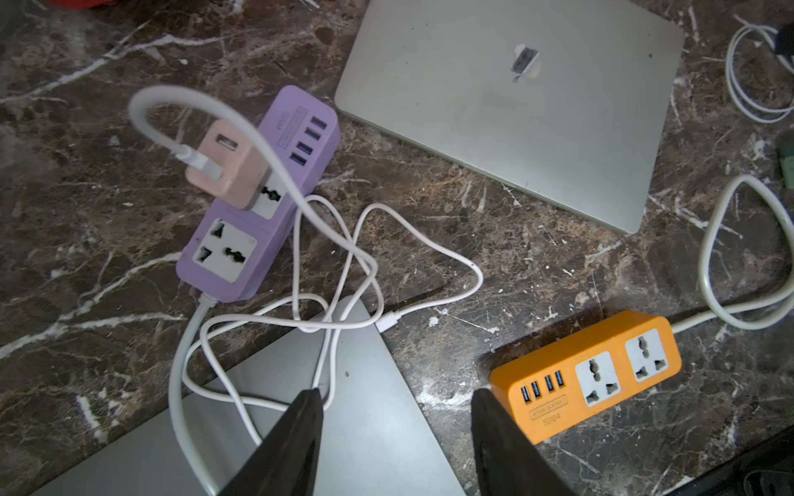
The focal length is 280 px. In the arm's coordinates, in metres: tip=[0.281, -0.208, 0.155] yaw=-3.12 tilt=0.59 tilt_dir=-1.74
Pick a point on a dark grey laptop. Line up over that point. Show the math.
Dark grey laptop: at (365, 429)
Where the gripper would land: (373, 332)
Error right in the image ≈ -0.006 m
Error up in the image ≈ -0.071 m
Image right, in the arm's axes = (cos(yaw), sin(yaw)) = (cos(-3.12), sin(-3.12)) = (-1.000, -0.022)
Image up, in the arm's axes = (-sin(yaw), cos(yaw)) = (0.022, -1.000)
Move = error right * image right + error up * image up = -0.006 * (-1.000, -0.022) + (-0.071) * (0.022, -1.000) = (0.004, 0.071) m
Target = tip + move = (0.281, -0.208) + (0.004, 0.071) = (0.285, -0.137) m
Distance to move = sqrt(0.004^2 + 0.071^2) = 0.071 m
Lined up before the move (within 0.02 m)? 0.071 >= 0.02, so no
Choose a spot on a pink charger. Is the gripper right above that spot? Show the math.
Pink charger: at (228, 165)
Where the gripper would land: (373, 332)
Error right in the image ≈ -0.088 m
Error up in the image ≈ 0.103 m
Image right, in the arm's axes = (cos(yaw), sin(yaw)) = (cos(-3.12), sin(-3.12)) = (-1.000, -0.022)
Image up, in the arm's axes = (-sin(yaw), cos(yaw)) = (0.022, -1.000)
Move = error right * image right + error up * image up = -0.088 * (-1.000, -0.022) + 0.103 * (0.022, -1.000) = (0.090, -0.101) m
Target = tip + move = (0.281, -0.208) + (0.090, -0.101) = (0.371, -0.309) m
Distance to move = sqrt(0.090^2 + (-0.101)^2) = 0.135 m
Lined up (within 0.02 m)? 0.135 >= 0.02, so no
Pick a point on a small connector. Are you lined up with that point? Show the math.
Small connector: at (389, 319)
Where the gripper would land: (373, 332)
Error right in the image ≈ 0.013 m
Error up in the image ≈ 0.009 m
Image right, in the arm's axes = (cos(yaw), sin(yaw)) = (cos(-3.12), sin(-3.12)) = (-1.000, -0.022)
Image up, in the arm's axes = (-sin(yaw), cos(yaw)) = (0.022, -1.000)
Move = error right * image right + error up * image up = 0.013 * (-1.000, -0.022) + 0.009 * (0.022, -1.000) = (-0.013, -0.009) m
Target = tip + move = (0.281, -0.208) + (-0.013, -0.009) = (0.268, -0.217) m
Distance to move = sqrt((-0.013)^2 + (-0.009)^2) = 0.016 m
Lined up (within 0.02 m)? 0.016 < 0.02, so yes
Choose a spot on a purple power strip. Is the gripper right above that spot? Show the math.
Purple power strip: at (285, 128)
Where the gripper would land: (373, 332)
Error right in the image ≈ -0.068 m
Error up in the image ≈ 0.147 m
Image right, in the arm's axes = (cos(yaw), sin(yaw)) = (cos(-3.12), sin(-3.12)) = (-1.000, -0.022)
Image up, in the arm's axes = (-sin(yaw), cos(yaw)) = (0.022, -1.000)
Move = error right * image right + error up * image up = -0.068 * (-1.000, -0.022) + 0.147 * (0.022, -1.000) = (0.071, -0.146) m
Target = tip + move = (0.281, -0.208) + (0.071, -0.146) = (0.352, -0.354) m
Distance to move = sqrt(0.071^2 + (-0.146)^2) = 0.162 m
Lined up (within 0.02 m)? 0.162 >= 0.02, so no
